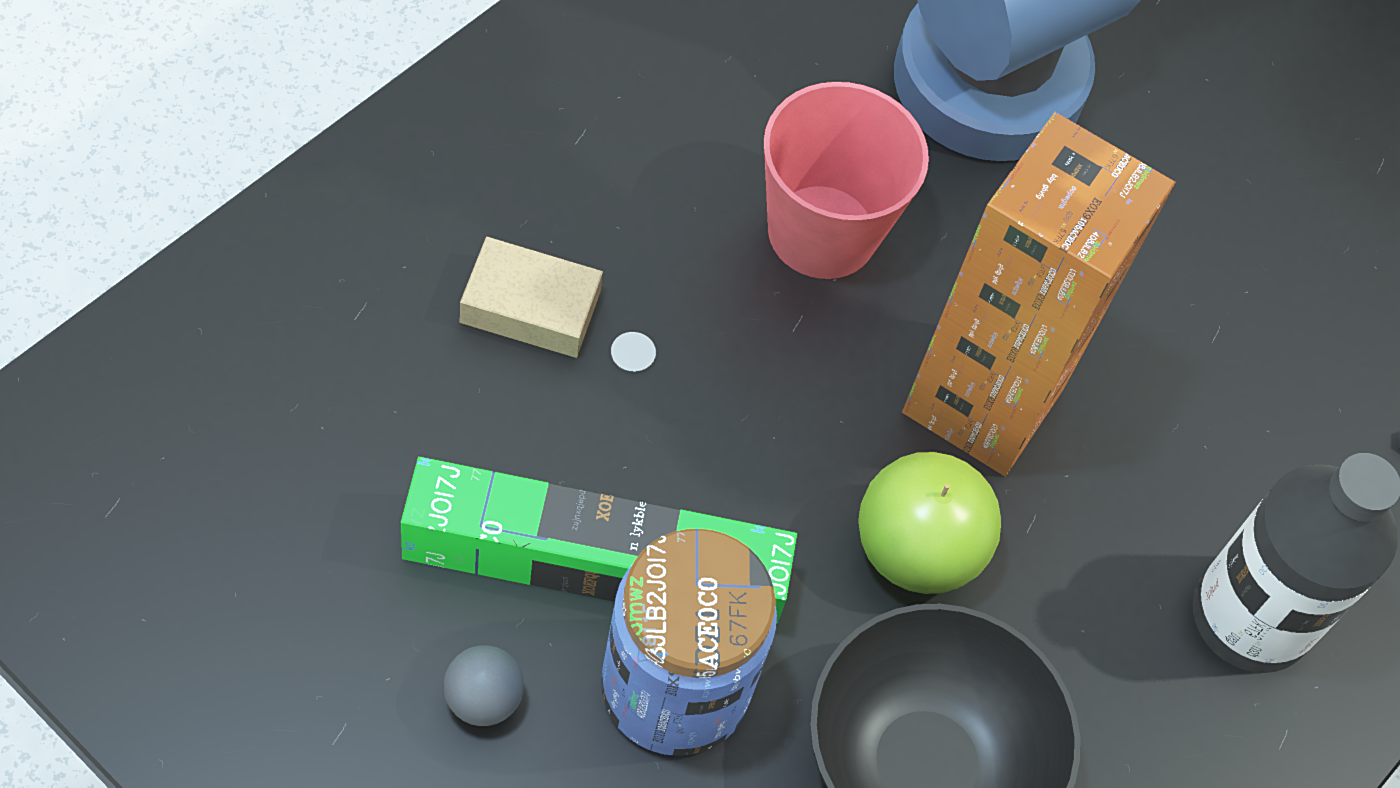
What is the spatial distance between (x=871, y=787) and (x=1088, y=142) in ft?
1.109

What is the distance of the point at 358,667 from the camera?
108.5 cm

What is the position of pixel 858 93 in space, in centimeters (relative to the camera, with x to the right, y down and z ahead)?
(8.8, -16.7, 119.0)

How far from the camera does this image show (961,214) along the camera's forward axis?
125.7 centimetres

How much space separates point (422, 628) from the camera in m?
1.099

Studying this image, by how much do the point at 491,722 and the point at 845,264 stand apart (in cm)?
33.5

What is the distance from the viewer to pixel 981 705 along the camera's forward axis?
1.103 m

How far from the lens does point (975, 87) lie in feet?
4.126

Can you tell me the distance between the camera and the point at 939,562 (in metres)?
1.089

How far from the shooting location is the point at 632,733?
42.07 inches

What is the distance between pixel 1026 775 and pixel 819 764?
11.6cm

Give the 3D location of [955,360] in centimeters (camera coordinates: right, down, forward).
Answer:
(13.3, -1.7, 111.8)

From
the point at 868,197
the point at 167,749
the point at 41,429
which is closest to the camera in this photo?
the point at 167,749

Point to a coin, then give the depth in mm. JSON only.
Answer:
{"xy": [633, 352], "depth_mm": 1187}

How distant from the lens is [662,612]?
38.86 inches

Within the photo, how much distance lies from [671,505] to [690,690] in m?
0.172

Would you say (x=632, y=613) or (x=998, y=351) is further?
(x=998, y=351)

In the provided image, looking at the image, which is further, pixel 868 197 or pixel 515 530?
pixel 868 197
